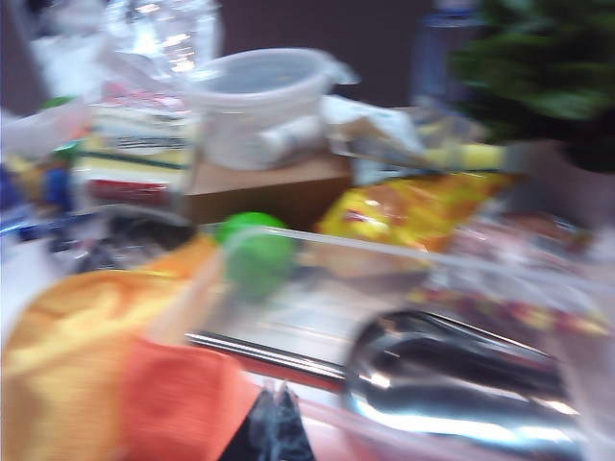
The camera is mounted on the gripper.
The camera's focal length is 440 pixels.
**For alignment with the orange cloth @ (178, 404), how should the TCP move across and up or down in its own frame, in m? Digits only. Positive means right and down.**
[-0.067, 0.126]

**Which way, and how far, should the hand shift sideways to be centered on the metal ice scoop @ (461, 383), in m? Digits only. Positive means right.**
0.106

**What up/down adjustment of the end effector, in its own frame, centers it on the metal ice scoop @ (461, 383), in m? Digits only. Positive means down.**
0.161

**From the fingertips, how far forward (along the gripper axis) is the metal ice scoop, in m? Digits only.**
0.137

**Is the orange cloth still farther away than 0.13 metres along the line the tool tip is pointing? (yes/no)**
No

